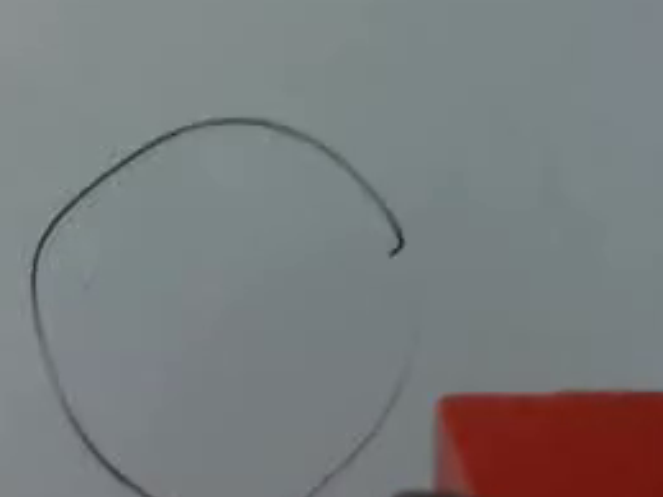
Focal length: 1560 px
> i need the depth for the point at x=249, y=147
17.5 in.
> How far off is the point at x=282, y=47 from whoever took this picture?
18.1 in.
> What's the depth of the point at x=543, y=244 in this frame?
17.1 in.
